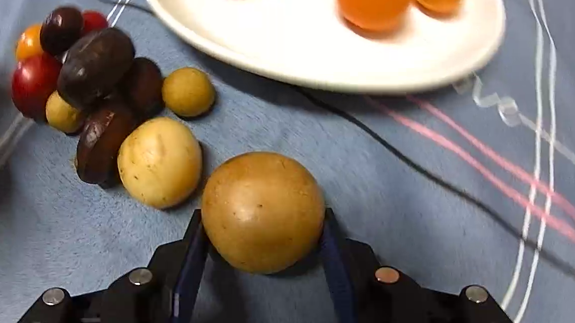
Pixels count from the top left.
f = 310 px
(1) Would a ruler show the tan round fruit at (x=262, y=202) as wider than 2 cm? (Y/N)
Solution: Y
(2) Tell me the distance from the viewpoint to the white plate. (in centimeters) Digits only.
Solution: 17.3
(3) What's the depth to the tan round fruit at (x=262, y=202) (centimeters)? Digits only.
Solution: 9.8
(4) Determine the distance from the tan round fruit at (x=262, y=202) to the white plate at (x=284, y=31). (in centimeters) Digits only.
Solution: 11.2
